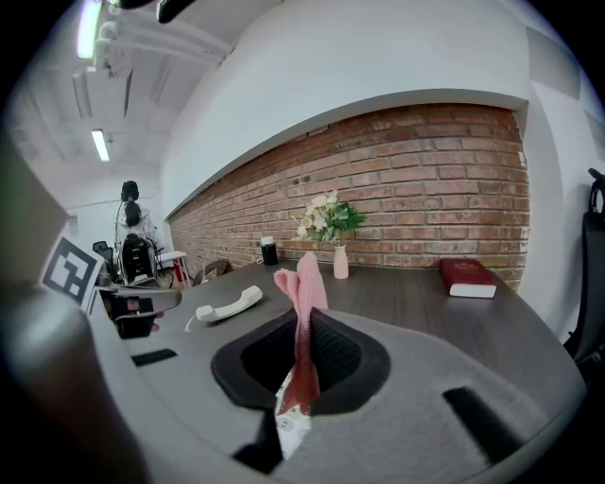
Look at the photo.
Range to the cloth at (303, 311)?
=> 10.1 cm.
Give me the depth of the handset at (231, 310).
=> 36.4 cm.
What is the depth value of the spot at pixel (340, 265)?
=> 53.4 cm.
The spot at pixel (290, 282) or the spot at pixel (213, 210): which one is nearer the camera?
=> The spot at pixel (290, 282).
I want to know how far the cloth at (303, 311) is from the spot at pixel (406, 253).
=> 60.2 cm.
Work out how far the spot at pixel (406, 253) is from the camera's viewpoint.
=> 52.3 cm.
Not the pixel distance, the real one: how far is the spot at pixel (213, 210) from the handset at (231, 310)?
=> 131.6 cm.
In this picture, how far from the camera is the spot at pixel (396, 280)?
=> 45.0 cm.
